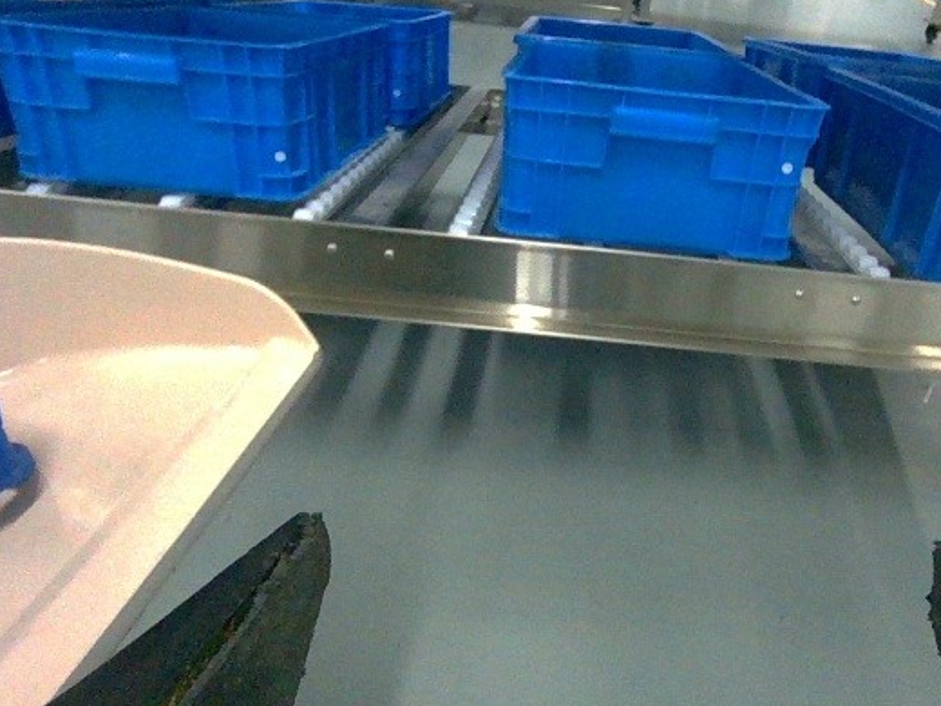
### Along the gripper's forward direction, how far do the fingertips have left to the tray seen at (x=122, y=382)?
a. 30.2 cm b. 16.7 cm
b.

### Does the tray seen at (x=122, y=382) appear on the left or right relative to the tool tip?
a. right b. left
b.

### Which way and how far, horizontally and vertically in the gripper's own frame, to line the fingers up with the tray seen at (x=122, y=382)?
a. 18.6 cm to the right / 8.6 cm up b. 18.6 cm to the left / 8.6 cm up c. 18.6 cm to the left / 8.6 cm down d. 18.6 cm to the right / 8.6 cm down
c.

